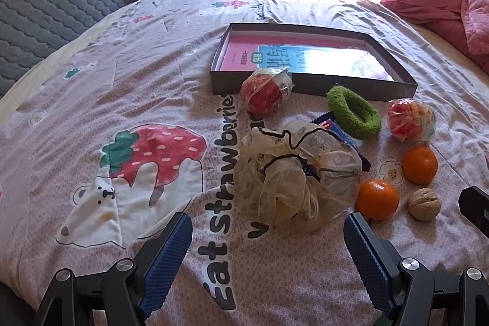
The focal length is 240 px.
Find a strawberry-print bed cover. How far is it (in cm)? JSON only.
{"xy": [126, 139], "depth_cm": 22.7}
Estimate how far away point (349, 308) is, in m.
0.138
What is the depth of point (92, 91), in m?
0.293
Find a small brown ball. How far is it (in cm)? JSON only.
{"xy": [423, 205], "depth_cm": 18.0}
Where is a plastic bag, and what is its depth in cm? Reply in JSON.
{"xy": [296, 176], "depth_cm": 16.6}
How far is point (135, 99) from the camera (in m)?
0.291
